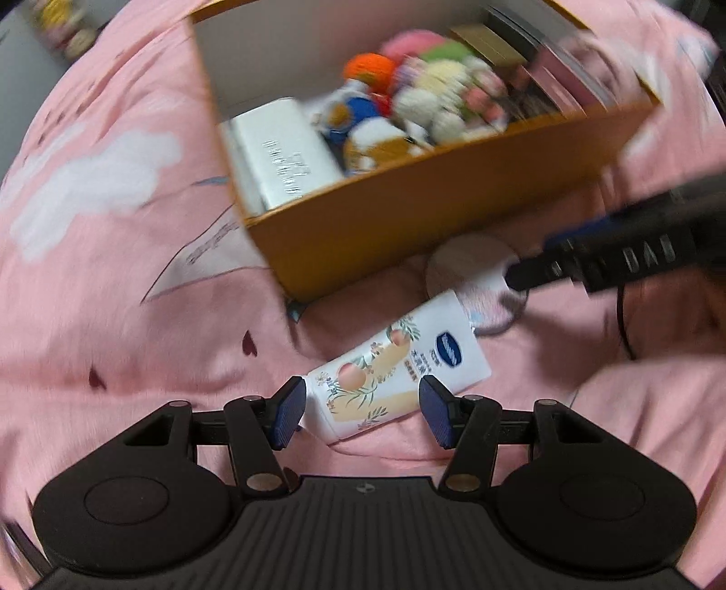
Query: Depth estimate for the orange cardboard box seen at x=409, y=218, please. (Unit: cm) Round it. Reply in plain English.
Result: It's 17 cm away.
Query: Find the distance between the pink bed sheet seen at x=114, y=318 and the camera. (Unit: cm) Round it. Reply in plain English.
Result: Its depth is about 13 cm.
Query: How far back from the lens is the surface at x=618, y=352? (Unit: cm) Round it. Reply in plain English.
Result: About 19 cm.
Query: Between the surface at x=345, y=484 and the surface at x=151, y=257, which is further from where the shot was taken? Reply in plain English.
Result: The surface at x=151, y=257 is the more distant one.
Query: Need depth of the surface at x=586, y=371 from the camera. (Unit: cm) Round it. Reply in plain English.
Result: Maybe 19 cm.
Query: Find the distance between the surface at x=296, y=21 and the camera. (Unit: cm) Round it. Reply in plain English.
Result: The depth is 21 cm.
